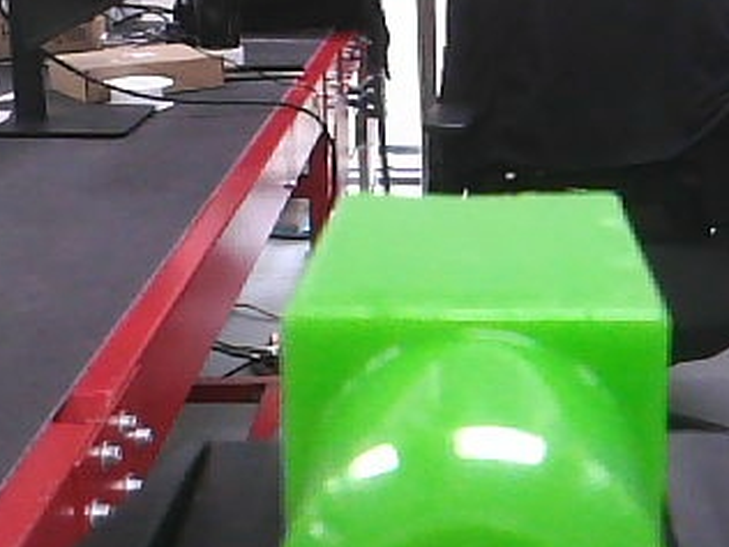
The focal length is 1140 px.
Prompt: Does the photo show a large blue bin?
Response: no

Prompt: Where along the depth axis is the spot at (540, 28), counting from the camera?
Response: 2.17 m

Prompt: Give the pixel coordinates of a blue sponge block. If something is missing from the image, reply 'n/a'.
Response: n/a

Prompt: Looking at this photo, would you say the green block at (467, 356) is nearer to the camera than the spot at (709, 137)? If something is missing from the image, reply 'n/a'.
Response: yes

